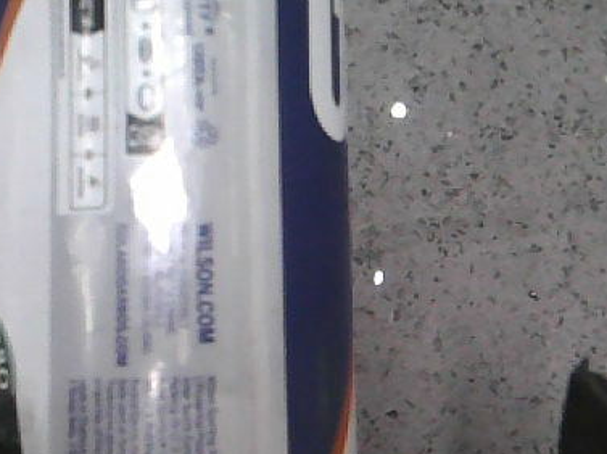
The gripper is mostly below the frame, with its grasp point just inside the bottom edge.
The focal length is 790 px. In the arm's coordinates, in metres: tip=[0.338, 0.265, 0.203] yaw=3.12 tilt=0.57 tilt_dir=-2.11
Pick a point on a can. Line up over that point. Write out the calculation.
Can: at (166, 271)
Spot straight below the gripper: (294, 440)
Offset right in the image ≈ -0.020 m
Offset up in the image ≈ 0.025 m
Image right, in the arm's axes = (cos(yaw), sin(yaw)) = (cos(3.12), sin(3.12)) = (-1.000, 0.022)
Image up, in the arm's axes = (-sin(yaw), cos(yaw)) = (-0.022, -1.000)
Move = offset right * image right + offset up * image up = -0.020 * (-1.000, 0.022) + 0.025 * (-0.022, -1.000) = (0.019, -0.025) m
New position = tip + move = (0.338, 0.265) + (0.019, -0.025) = (0.357, 0.240) m
Distance to move = sqrt(0.019^2 + (-0.025)^2) = 0.031 m
Lined up before the move (within 0.02 m)? 0.031 >= 0.02, so no
